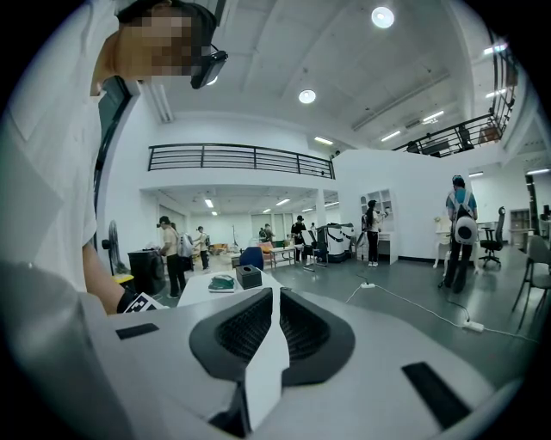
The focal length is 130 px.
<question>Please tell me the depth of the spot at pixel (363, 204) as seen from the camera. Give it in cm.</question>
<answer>It's 339.7 cm away.</answer>
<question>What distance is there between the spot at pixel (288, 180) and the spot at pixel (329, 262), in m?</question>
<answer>2.667 m or so.</answer>
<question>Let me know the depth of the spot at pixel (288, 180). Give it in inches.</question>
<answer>It's 147.9 in away.</answer>
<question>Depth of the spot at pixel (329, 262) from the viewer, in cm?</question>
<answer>Approximately 343.0 cm.</answer>
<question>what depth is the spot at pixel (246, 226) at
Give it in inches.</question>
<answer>I'd say 253.5 in.</answer>
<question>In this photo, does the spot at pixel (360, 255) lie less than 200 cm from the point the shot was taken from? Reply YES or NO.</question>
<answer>NO</answer>
